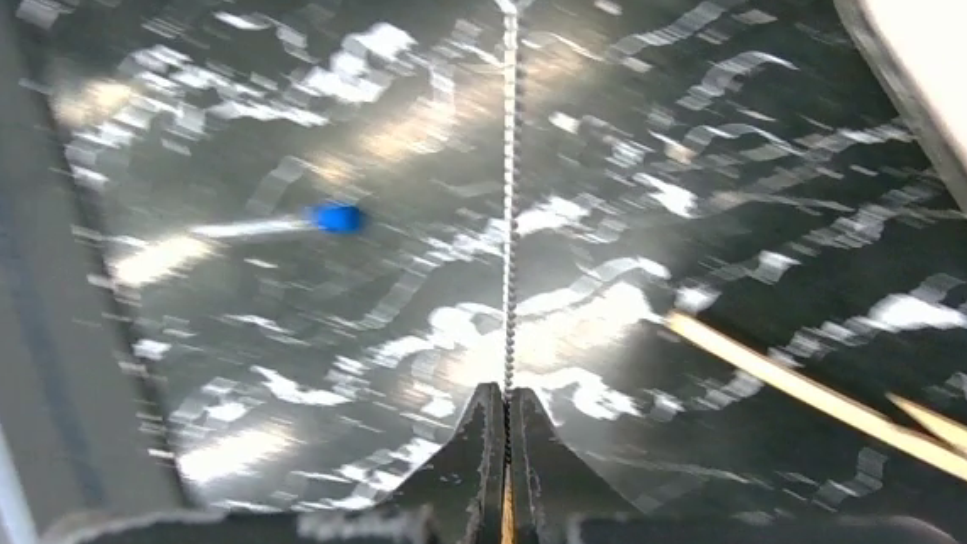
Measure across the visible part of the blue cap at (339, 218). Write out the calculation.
True size ≈ 2.2 cm
Endpoints: (312, 218), (361, 218)
Apparent size = 361 - 312 = 49 px
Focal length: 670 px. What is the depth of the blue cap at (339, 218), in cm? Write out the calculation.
Depth = focal length × true size / apparent size = 670 × 2.2 / 49 = 30.1 cm
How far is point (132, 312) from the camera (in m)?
0.354
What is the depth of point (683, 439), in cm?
27.6
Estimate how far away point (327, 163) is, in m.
0.311
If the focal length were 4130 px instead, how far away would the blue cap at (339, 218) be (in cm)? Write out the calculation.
Depth = focal length × true size / apparent size = 4130 × 2.2 / 49 = 185.4 cm
